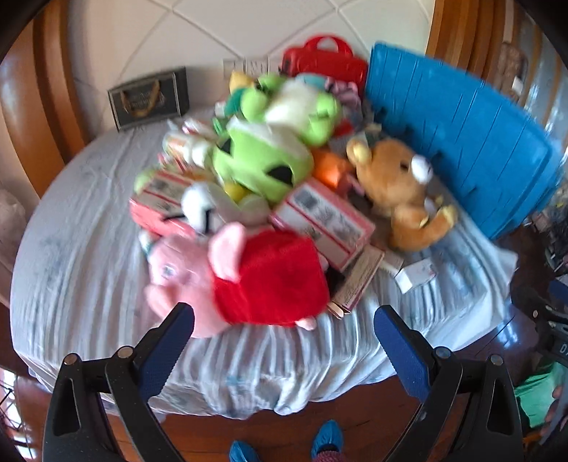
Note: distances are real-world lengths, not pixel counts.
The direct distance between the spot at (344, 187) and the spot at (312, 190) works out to 66mm.
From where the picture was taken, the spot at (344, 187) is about 335mm away.
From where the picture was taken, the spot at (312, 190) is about 302mm away.
